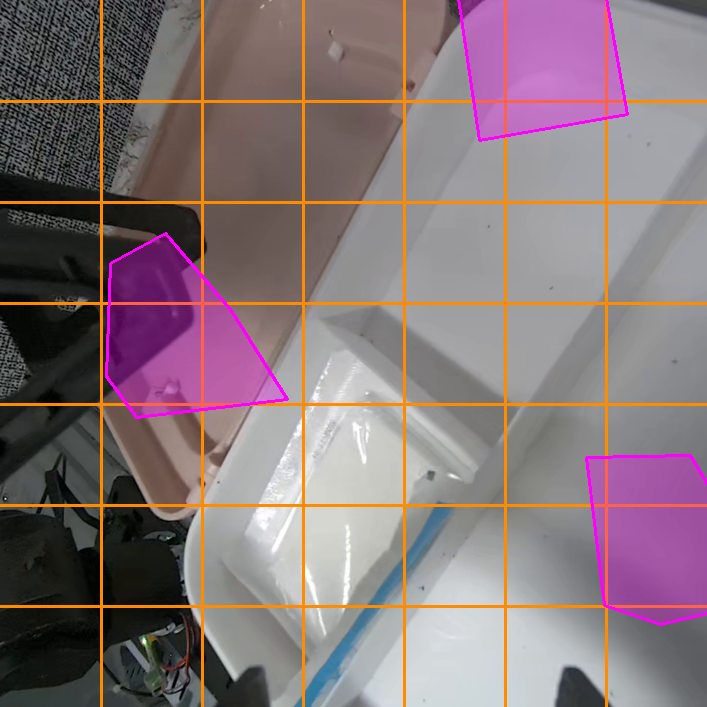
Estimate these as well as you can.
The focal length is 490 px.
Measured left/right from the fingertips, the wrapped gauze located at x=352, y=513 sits 23 mm left.
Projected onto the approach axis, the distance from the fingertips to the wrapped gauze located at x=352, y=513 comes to 82 mm.
